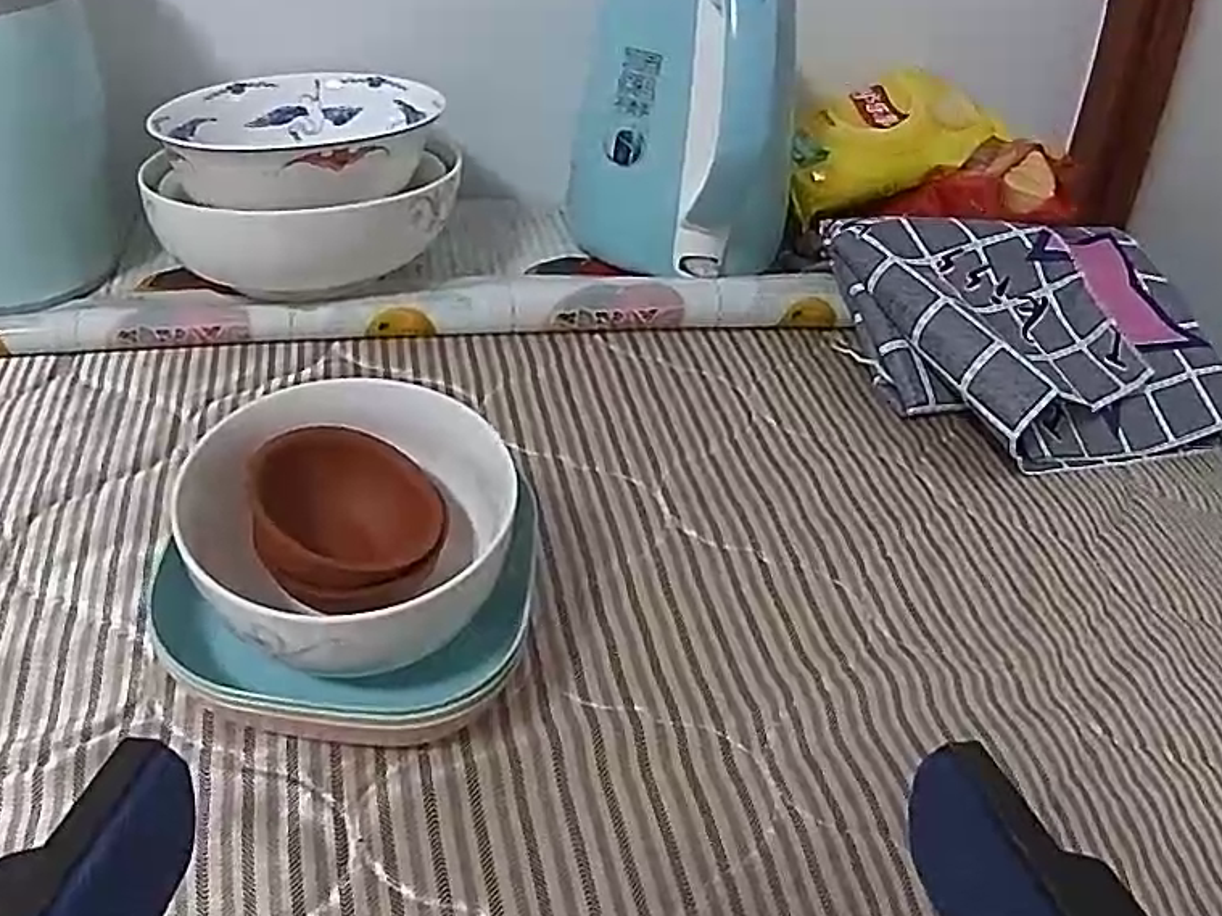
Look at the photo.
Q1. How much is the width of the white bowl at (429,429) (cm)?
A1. ~11.8 cm

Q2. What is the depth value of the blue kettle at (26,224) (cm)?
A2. ~50.4 cm

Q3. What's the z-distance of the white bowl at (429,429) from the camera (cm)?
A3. ~37.2 cm

